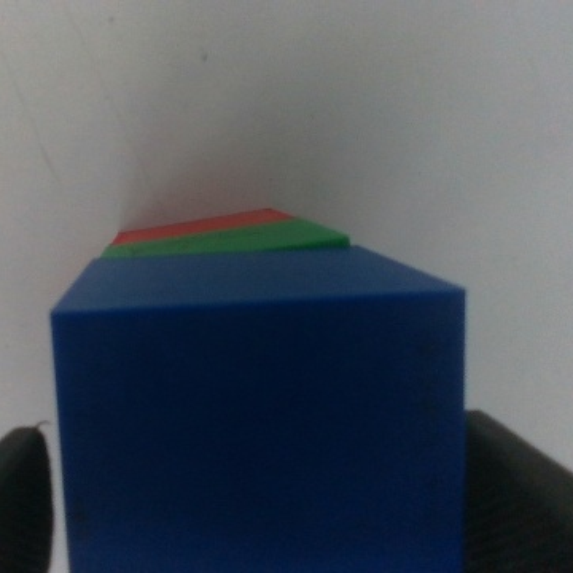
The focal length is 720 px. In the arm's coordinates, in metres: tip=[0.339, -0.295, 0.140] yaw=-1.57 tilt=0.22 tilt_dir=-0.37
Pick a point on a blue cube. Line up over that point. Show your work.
Blue cube: pixel (260, 416)
Where the gripper would land: (258, 463)
Error right in the picture: about -0.003 m
Error up in the picture: about 0.019 m
Picture right, in the arm's axes = (cos(yaw), sin(yaw)) = (cos(-1.57), sin(-1.57)) = (0.001, -1.000)
Picture up, in the arm's axes = (-sin(yaw), cos(yaw)) = (1.000, 0.001)
Move = error right * picture right + error up * picture up = -0.003 * (0.001, -1.000) + 0.019 * (1.000, 0.001) = (0.019, 0.003) m
Target = tip + move = (0.339, -0.295) + (0.019, 0.003) = (0.358, -0.292) m
Distance to move = sqrt(0.019^2 + 0.003^2) = 0.019 m
Lined up before moving (within 0.02 m)? 0.019 < 0.02, so yes
